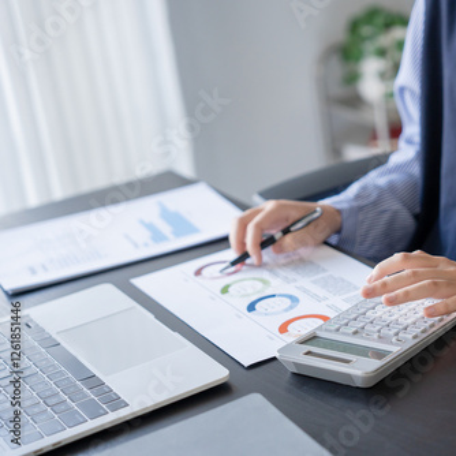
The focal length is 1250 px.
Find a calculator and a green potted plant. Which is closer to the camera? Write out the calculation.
Calculator: pixel (365, 342), depth ≈ 118.2 cm
Green potted plant: pixel (376, 64), depth ≈ 269.1 cm
Compare the depths: 118.2 < 269.1
Closer to the camera: calculator
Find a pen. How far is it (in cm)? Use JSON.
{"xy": [277, 236], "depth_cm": 143.2}
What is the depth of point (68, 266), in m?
1.45
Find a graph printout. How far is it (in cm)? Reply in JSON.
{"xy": [257, 298], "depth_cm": 132.6}
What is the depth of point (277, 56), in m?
2.76
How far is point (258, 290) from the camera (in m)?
1.34
